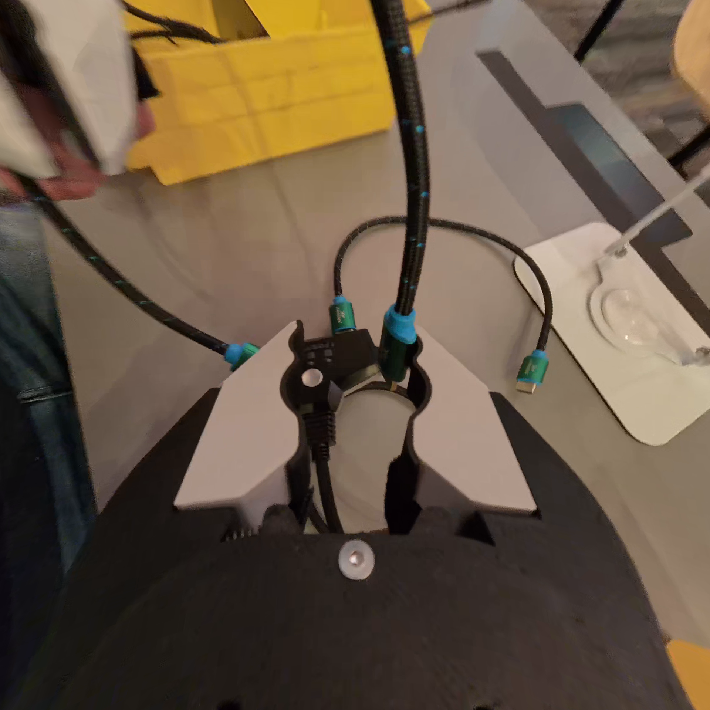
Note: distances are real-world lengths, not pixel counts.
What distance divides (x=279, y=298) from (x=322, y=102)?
0.647 feet

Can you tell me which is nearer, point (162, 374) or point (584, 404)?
point (162, 374)

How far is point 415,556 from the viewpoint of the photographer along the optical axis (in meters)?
0.050

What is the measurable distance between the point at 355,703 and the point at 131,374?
25.8 cm

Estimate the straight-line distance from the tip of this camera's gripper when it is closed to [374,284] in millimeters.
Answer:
148

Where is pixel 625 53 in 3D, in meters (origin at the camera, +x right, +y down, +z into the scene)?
(1.798, -1.999, 1.977)

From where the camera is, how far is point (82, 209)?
0.266m

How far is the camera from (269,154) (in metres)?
0.311

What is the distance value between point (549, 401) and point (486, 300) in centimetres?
11.3

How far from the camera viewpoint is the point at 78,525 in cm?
21.7

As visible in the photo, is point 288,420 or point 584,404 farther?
point 584,404

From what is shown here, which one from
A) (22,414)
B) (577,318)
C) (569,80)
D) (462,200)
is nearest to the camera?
(22,414)

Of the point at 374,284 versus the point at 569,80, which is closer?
the point at 374,284

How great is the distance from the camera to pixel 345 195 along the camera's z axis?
1.049ft

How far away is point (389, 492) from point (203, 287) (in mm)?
231

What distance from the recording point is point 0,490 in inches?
7.74

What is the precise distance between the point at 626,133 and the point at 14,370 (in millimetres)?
779

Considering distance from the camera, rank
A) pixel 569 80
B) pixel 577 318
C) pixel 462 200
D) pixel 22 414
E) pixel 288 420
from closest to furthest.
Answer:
1. pixel 288 420
2. pixel 22 414
3. pixel 577 318
4. pixel 462 200
5. pixel 569 80

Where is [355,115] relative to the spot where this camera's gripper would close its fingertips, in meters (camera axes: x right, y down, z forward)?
(0.000, -0.241, 0.166)

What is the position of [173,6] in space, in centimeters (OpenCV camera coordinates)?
(-19.3, -37.1, 31.7)

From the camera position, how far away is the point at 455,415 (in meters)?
0.084

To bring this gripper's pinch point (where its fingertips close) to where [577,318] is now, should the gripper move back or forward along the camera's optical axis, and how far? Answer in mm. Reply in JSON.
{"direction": "forward", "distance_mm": 157}

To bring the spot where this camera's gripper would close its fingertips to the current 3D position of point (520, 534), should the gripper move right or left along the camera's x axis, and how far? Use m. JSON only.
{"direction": "right", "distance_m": 0.031}

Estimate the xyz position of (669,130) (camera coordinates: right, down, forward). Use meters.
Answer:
(1.846, -1.320, 1.751)

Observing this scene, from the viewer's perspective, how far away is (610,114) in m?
0.452

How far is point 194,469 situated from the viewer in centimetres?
6.8

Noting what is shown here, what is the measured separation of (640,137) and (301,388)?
0.625 metres
